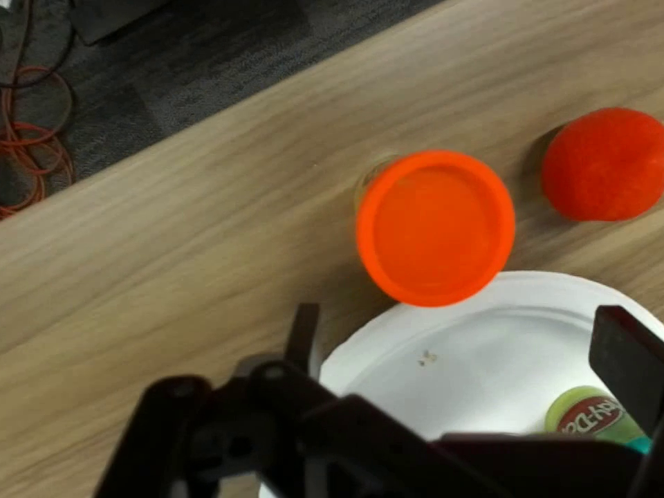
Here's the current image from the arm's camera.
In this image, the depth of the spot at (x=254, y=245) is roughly 20.8 centimetres.
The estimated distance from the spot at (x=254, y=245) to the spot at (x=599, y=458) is 14.9 centimetres.
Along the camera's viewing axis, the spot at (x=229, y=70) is 117.9 centimetres out.
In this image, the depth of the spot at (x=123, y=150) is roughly 120.9 centimetres.
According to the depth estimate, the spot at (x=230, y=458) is 11.4 centimetres from the camera.
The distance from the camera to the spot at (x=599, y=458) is 8.8 centimetres.
